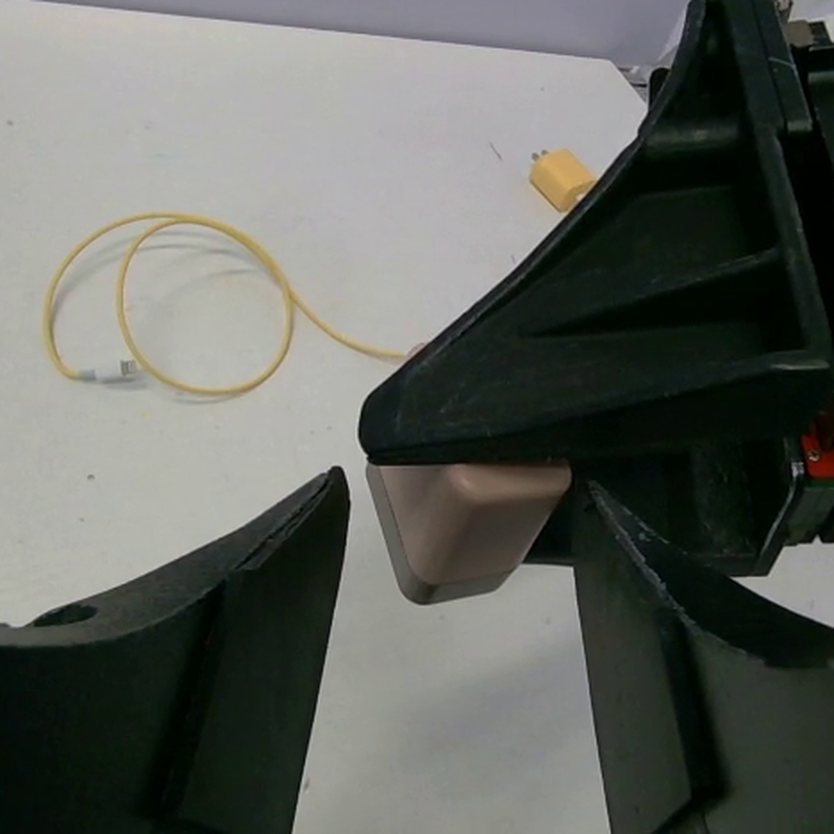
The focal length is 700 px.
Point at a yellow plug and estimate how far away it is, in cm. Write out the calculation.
Pixel: (558, 174)
Edges: (541, 192), (576, 157)
Size in pixels = √((576 − 541)² + (192 − 157)²) = 49 px
Real size ≈ 4.4 cm
Distance from the camera = focal length × real size / size in pixels = 700 × 4.4 / 49 = 62.9 cm
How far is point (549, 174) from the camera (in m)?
0.59
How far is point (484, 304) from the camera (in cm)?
13.3
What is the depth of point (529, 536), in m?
0.14
